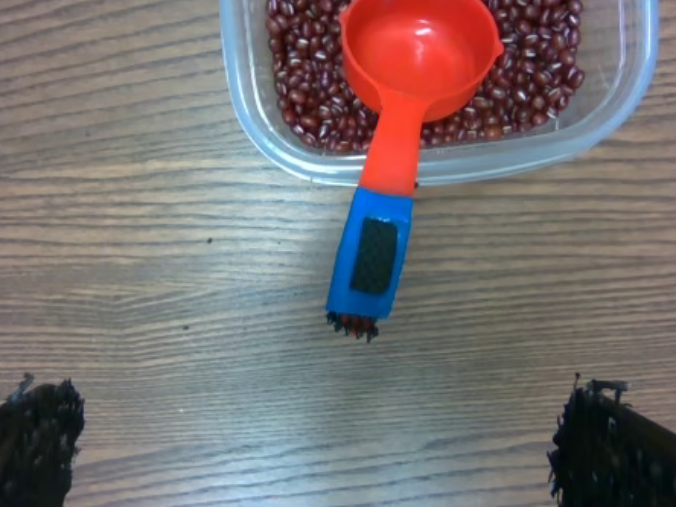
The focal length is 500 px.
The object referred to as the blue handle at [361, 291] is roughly 1.7 inches long.
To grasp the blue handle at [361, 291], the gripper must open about 0.9 inches.
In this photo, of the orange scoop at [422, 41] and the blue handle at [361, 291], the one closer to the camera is the blue handle.
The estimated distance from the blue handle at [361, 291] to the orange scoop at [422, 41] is 4.9 inches.
